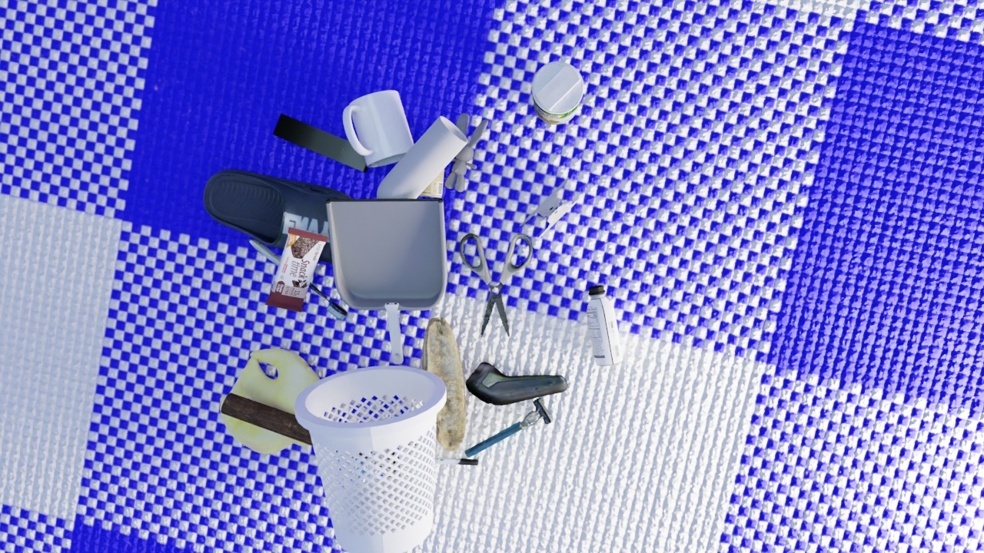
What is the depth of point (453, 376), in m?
0.995
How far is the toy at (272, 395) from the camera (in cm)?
106.8
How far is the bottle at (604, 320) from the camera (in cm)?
103.0
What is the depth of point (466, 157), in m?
1.015
